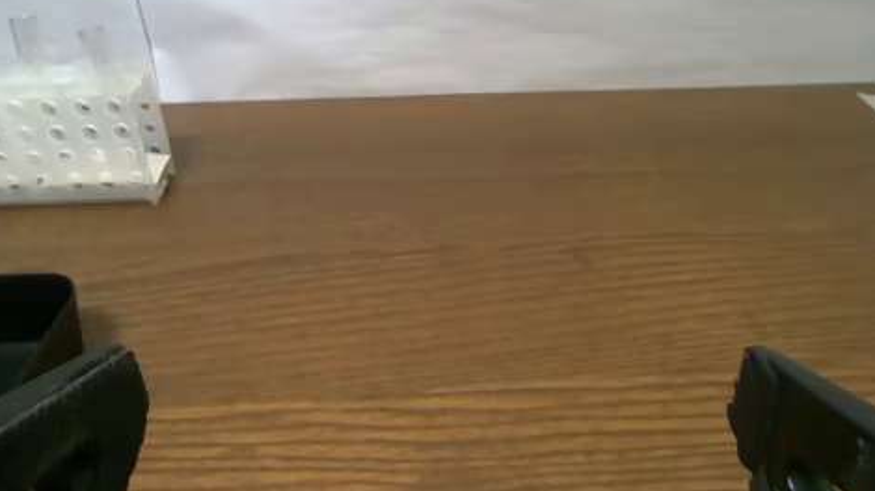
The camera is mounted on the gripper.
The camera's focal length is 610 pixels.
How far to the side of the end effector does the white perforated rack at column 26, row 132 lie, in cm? 30.7 centimetres left.
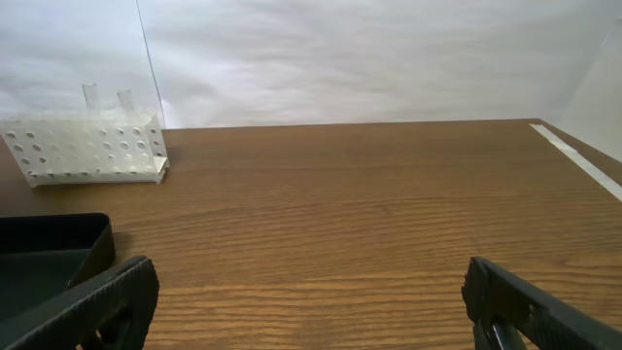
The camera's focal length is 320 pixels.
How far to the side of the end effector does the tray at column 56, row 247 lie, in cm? 27.9 centimetres left.
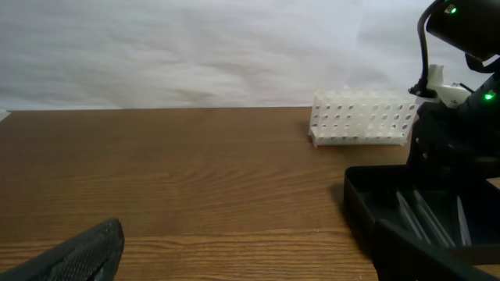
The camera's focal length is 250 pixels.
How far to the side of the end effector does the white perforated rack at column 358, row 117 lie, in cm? 19.5 centimetres right.
